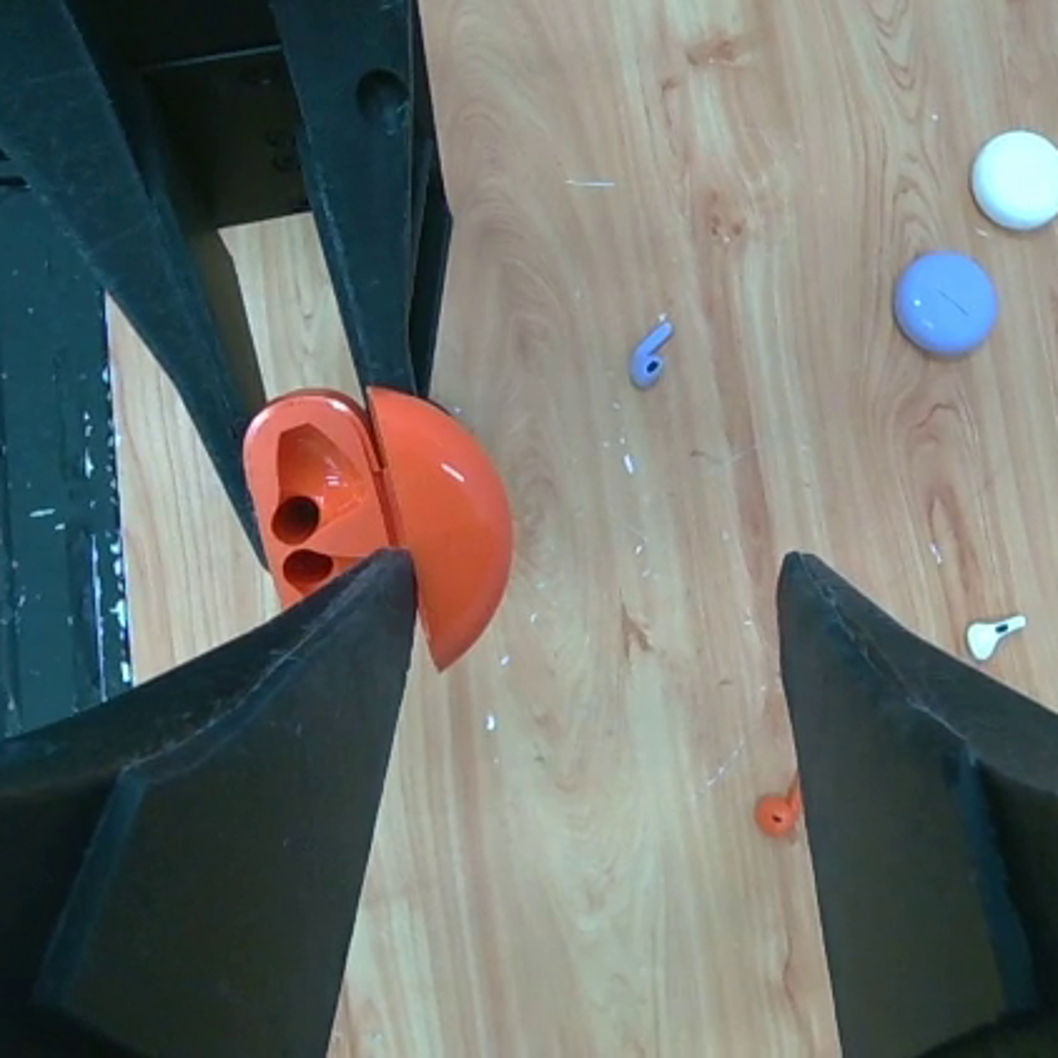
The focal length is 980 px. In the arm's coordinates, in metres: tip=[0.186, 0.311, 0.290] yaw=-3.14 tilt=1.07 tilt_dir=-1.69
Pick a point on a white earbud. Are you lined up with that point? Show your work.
White earbud: pixel (986, 633)
Spot straight below the gripper: (479, 613)
Error right in the image ≈ 0.232 m
Error up in the image ≈ -0.007 m
Image right, in the arm's axes = (cos(yaw), sin(yaw)) = (cos(-3.14), sin(-3.14)) = (-1.000, -0.002)
Image up, in the arm's axes = (-sin(yaw), cos(yaw)) = (0.002, -1.000)
Move = error right * image right + error up * image up = 0.232 * (-1.000, -0.002) + (-0.007) * (0.002, -1.000) = (-0.232, 0.007) m
Target = tip + move = (0.186, 0.311) + (-0.232, 0.007) = (-0.046, 0.318) m
Distance to move = sqrt((-0.232)^2 + 0.007^2) = 0.232 m
Lined up (within 0.02 m)? 0.232 >= 0.02, so no
